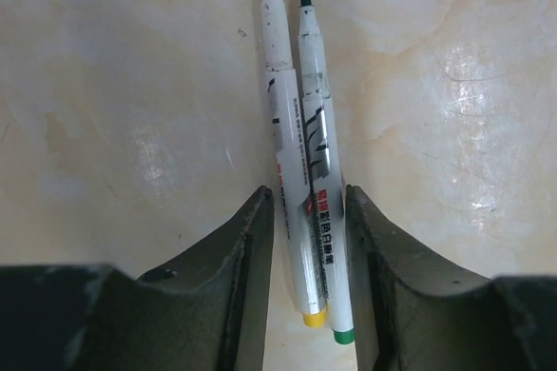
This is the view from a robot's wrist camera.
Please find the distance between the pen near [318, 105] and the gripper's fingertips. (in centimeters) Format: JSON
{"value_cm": 3.4}
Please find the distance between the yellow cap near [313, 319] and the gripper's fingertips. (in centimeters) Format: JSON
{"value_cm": 4.7}
